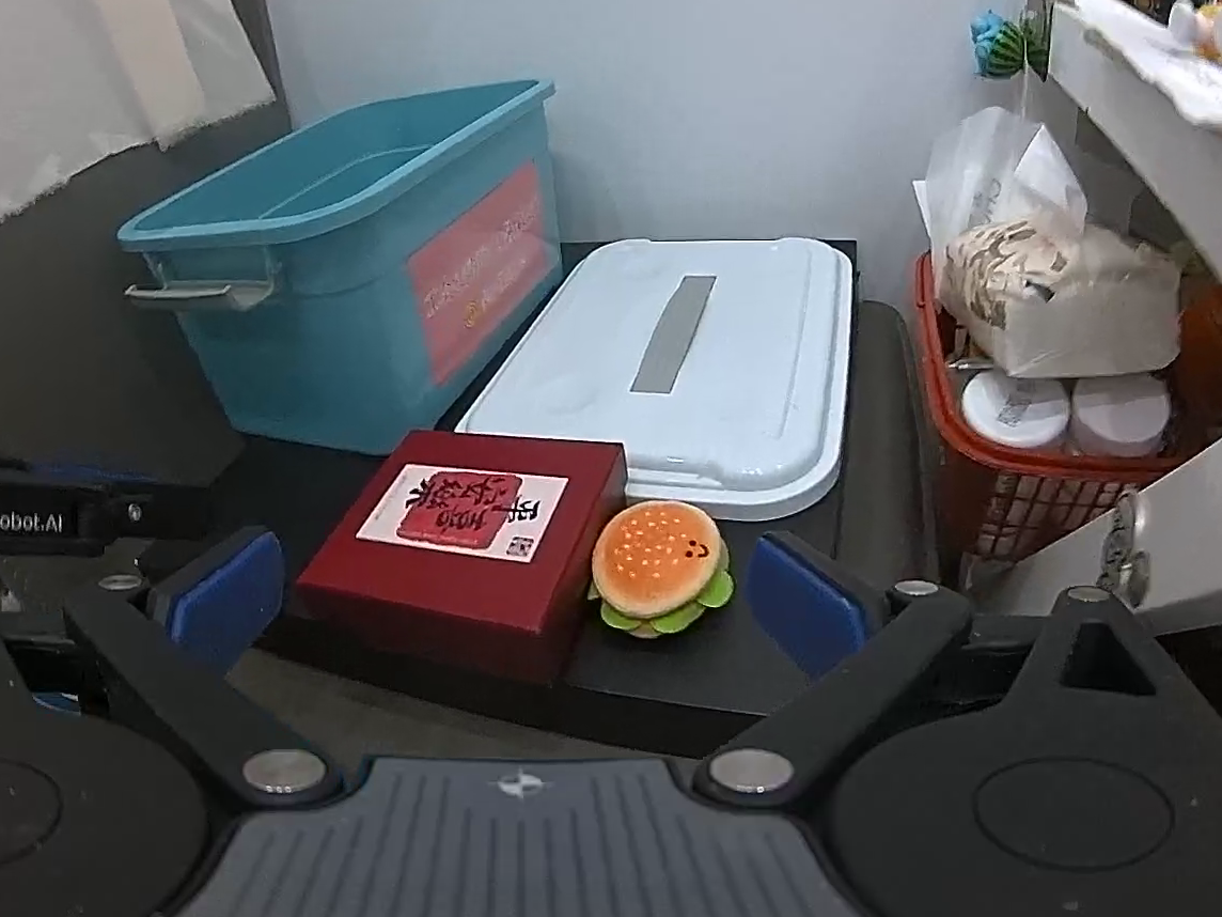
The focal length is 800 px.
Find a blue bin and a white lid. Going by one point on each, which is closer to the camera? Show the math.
Blue bin: at (345, 277), depth ≈ 37.9 cm
White lid: at (701, 358), depth ≈ 43.5 cm
Depths: 37.9 < 43.5
Closer to the camera: blue bin
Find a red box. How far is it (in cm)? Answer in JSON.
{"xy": [464, 552], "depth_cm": 30.6}
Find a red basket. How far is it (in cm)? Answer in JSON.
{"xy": [1003, 503], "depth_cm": 31.0}
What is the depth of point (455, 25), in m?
0.603
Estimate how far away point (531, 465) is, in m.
0.346
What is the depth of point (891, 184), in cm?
53.1
